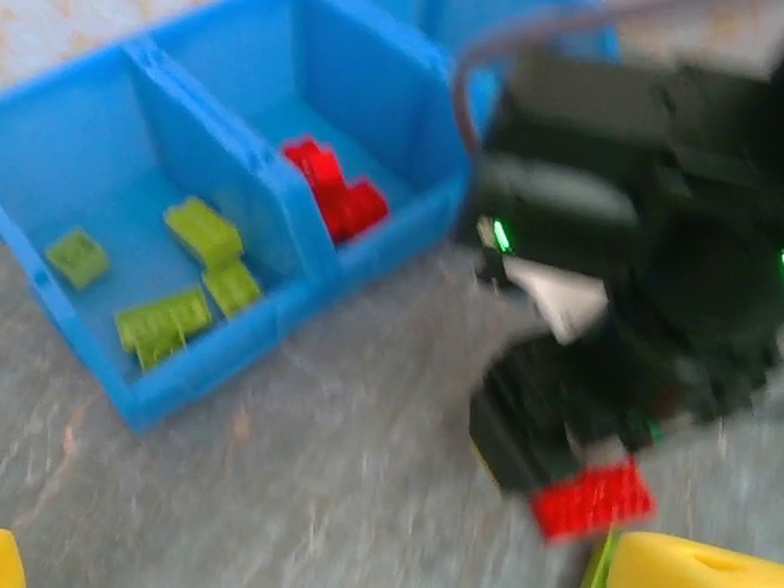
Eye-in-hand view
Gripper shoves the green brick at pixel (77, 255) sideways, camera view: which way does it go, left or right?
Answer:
Left.
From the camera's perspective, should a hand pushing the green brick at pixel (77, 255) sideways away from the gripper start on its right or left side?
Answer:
Right.
